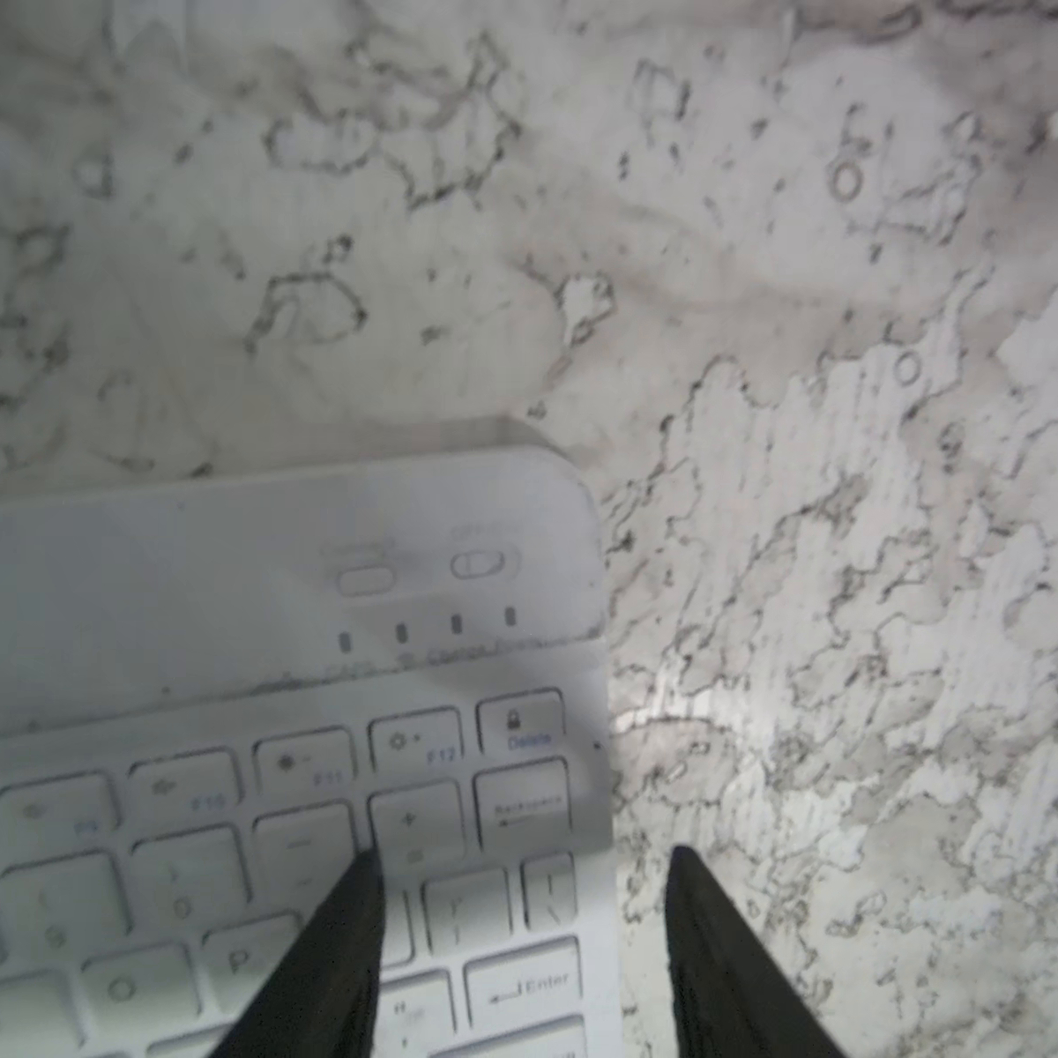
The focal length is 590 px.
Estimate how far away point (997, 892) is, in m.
0.129
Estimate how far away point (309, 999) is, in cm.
6.7
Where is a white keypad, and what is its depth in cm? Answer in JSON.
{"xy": [417, 817], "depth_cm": 8.9}
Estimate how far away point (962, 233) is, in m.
0.091
